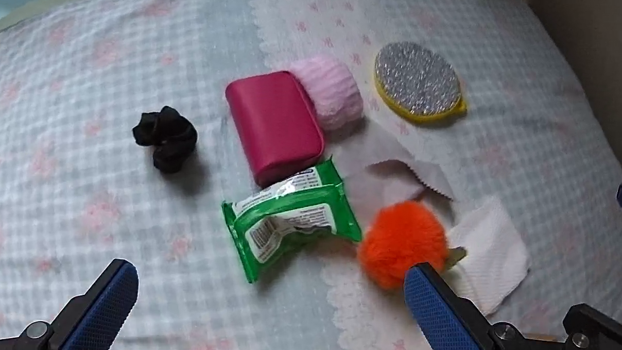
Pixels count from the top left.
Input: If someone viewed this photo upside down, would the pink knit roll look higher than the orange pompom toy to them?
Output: No
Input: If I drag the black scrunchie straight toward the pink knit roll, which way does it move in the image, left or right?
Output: Right
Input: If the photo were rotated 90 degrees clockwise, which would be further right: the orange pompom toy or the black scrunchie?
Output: The black scrunchie
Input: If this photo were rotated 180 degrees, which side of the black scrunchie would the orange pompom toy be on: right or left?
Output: Left
